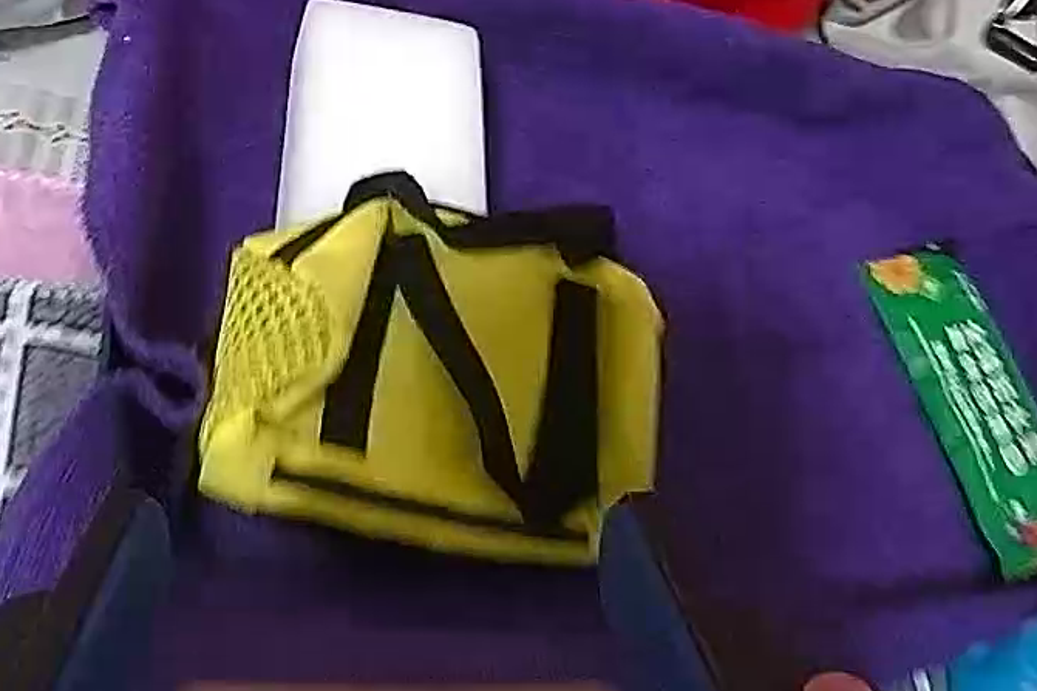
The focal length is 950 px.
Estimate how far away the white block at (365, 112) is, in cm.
25.7
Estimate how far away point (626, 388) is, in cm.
21.5
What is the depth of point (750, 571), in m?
0.235
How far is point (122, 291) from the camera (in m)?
0.195
